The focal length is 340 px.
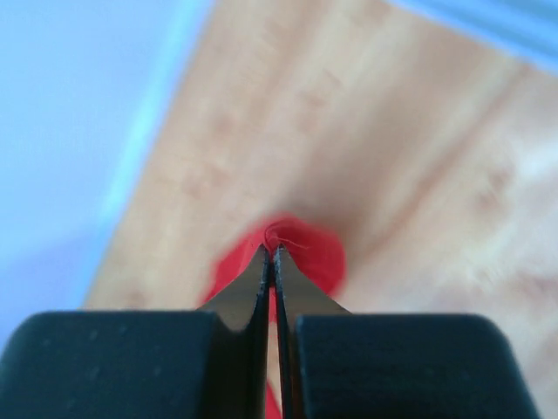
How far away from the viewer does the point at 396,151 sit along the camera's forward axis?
407 mm

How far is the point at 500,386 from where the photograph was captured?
0.029 m

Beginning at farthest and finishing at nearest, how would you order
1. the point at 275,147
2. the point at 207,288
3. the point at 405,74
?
the point at 207,288, the point at 275,147, the point at 405,74

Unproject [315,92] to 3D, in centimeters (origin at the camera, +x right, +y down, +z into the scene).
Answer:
(5.6, -16.1, 47.1)

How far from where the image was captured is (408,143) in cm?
39.9

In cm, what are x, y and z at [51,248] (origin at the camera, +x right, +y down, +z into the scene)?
(-45.1, 8.1, 67.2)

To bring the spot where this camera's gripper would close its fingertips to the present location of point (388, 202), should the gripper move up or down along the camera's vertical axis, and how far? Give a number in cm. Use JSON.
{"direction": "up", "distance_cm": 2.7}

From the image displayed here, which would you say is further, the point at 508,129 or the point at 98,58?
the point at 98,58

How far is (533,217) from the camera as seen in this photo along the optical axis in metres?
0.329

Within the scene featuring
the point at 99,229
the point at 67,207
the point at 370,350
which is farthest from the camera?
the point at 99,229

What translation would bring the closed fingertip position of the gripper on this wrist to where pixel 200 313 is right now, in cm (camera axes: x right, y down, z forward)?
(-0.7, -0.9, -11.4)

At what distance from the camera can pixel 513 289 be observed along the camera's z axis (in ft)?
1.108

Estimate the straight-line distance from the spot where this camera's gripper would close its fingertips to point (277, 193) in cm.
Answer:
36.0

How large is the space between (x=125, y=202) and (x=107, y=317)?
75.5 cm

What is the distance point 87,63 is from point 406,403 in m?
0.611

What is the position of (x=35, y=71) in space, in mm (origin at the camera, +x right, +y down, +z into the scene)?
(-339, -193, 471)

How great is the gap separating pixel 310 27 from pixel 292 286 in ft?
1.550

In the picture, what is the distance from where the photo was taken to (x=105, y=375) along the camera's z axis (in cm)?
3.0

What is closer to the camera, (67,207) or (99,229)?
(67,207)

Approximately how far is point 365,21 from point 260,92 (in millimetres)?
181

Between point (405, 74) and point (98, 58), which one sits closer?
point (405, 74)

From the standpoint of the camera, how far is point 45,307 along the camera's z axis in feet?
2.504

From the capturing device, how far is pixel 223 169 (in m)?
0.571

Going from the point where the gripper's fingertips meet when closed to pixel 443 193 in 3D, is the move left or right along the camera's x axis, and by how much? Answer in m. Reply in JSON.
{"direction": "right", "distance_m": 0.189}

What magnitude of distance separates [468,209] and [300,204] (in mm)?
212

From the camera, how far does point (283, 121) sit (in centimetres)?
50.1

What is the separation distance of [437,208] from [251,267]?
0.327 meters
